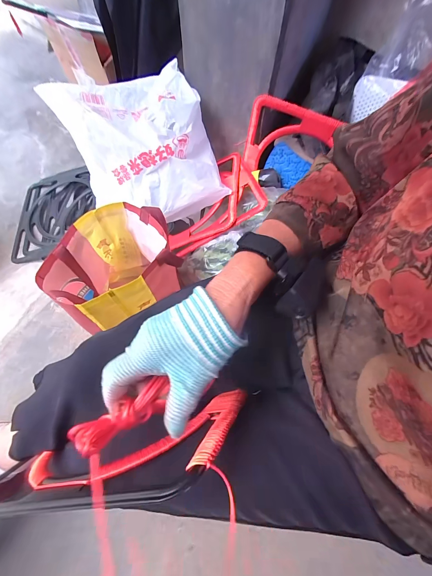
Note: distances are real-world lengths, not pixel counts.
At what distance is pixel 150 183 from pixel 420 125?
1.834ft

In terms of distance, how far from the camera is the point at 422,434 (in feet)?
0.670

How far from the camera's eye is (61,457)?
13.69 inches

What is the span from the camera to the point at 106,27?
72.7cm

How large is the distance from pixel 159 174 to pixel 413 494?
0.671 m

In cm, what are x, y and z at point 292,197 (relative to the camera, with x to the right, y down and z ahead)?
(8.4, -10.0, 28.9)

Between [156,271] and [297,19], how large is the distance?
573 mm

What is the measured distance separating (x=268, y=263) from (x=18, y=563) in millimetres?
809

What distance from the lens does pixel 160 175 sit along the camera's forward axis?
2.049 ft

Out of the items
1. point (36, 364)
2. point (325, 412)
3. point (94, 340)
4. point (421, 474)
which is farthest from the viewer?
point (36, 364)

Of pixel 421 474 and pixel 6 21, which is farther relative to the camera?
pixel 6 21

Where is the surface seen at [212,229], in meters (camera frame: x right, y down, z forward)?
(-0.009, -0.143, 0.640)

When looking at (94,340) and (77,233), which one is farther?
(77,233)

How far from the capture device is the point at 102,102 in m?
0.636

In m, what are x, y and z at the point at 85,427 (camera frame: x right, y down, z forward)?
(-0.101, 0.108, 0.204)

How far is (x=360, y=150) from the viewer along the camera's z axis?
0.253m

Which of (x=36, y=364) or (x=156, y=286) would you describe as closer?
(x=156, y=286)

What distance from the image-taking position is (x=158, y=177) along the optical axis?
2.065ft

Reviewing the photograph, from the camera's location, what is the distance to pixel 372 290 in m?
0.214

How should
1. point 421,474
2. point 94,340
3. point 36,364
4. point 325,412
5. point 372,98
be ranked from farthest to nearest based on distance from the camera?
point 36,364 → point 372,98 → point 94,340 → point 325,412 → point 421,474

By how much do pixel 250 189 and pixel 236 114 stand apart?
21.0cm

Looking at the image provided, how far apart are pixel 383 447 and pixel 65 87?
0.858 metres

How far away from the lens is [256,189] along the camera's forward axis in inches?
25.35
